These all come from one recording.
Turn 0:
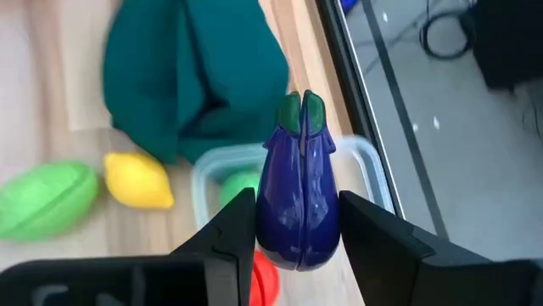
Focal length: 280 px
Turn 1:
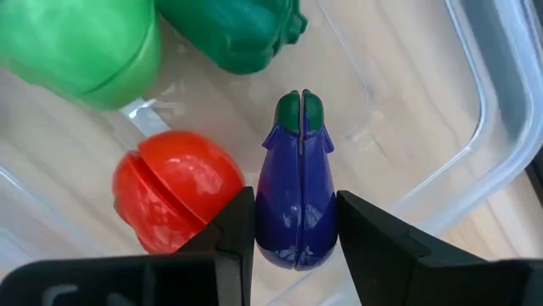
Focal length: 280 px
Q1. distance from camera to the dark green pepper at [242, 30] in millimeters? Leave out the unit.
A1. 101

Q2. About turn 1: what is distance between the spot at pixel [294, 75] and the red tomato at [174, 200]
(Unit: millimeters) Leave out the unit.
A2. 93

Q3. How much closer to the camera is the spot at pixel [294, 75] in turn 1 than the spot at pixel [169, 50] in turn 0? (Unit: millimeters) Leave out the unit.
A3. 107

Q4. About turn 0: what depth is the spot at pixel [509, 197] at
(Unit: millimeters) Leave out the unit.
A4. 1409

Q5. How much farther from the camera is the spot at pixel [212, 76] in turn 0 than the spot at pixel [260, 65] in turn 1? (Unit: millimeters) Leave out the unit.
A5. 129

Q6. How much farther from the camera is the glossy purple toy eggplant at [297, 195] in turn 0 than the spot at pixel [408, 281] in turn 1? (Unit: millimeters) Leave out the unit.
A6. 38

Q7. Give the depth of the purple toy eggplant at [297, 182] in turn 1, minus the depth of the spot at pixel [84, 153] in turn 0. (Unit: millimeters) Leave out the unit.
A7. -143

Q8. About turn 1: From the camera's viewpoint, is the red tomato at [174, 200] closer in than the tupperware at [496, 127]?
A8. Yes

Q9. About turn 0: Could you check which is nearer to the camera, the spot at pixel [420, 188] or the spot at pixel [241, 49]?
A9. spot at pixel [241, 49]

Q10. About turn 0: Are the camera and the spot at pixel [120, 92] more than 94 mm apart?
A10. Yes

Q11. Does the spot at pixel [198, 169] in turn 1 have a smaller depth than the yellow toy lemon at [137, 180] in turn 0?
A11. Yes

